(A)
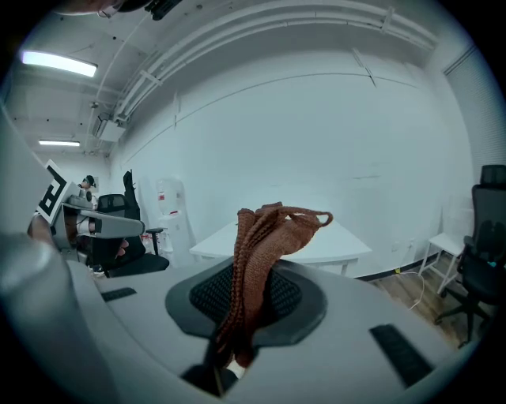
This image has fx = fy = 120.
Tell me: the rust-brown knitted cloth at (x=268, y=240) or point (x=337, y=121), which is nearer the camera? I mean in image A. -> rust-brown knitted cloth at (x=268, y=240)
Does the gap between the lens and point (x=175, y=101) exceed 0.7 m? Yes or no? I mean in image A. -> Yes
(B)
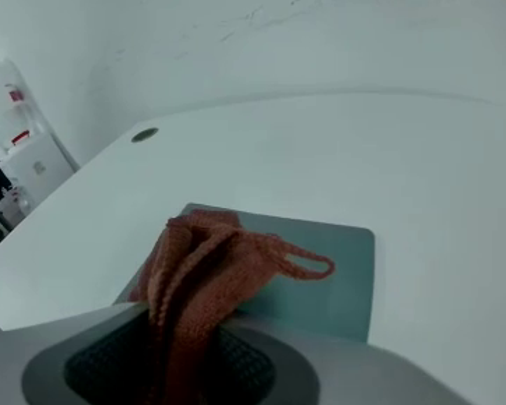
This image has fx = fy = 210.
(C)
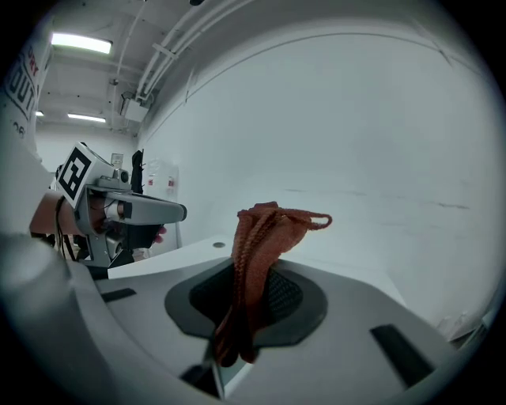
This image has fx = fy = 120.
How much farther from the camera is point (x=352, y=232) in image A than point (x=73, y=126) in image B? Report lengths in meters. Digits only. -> 0.195
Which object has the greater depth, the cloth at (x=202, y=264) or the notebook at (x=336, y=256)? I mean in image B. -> notebook
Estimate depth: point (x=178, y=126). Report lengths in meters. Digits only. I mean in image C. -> 1.174
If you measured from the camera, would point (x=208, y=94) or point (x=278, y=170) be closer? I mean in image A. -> point (x=278, y=170)
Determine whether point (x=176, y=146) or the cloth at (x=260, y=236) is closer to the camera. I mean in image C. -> cloth at (x=260, y=236)
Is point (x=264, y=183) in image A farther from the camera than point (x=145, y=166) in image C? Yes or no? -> No
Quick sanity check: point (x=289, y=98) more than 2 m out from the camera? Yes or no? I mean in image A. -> No
